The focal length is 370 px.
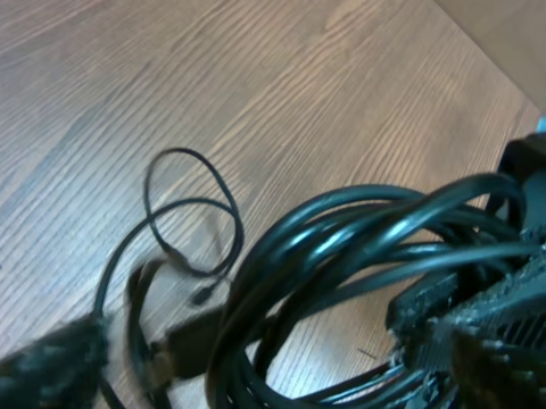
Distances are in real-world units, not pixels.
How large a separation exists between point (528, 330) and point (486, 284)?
21 mm

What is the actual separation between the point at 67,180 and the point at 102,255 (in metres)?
0.09

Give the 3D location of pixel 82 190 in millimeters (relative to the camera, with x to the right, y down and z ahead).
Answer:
(-195, -15, 383)

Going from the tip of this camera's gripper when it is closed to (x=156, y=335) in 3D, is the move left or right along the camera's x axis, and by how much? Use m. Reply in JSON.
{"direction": "left", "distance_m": 0.119}

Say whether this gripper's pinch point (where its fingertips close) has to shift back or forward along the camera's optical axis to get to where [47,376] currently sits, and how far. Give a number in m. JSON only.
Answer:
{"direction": "back", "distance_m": 0.022}

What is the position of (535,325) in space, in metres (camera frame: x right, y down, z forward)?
(0.083, 0.038, 0.113)

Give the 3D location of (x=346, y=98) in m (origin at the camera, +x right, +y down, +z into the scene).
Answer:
(0.109, -0.157, 0.542)

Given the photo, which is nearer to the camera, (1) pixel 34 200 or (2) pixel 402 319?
(2) pixel 402 319

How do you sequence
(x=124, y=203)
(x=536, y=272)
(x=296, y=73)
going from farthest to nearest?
(x=296, y=73) → (x=124, y=203) → (x=536, y=272)

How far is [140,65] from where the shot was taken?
1.445ft

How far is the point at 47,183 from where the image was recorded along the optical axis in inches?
14.69

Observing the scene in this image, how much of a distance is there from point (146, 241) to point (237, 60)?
0.865ft

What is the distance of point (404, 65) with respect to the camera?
23.87 inches

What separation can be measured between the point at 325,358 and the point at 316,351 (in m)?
0.01

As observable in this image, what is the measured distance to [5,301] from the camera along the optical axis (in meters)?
0.34

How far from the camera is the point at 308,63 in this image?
1.749ft

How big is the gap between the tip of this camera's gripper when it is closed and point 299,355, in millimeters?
354

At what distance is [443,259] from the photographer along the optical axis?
91mm

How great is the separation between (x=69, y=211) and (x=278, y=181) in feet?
0.76

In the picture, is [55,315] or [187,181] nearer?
[55,315]

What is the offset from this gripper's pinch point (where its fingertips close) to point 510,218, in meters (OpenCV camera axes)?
(0.077, -0.029, 0.024)

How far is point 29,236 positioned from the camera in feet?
1.17

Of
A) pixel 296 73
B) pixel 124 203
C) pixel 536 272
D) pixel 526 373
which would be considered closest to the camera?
pixel 526 373

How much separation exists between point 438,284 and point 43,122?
41.2 cm

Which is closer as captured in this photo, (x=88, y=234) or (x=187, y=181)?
(x=88, y=234)

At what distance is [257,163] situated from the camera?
46.2cm

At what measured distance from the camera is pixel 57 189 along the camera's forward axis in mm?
375
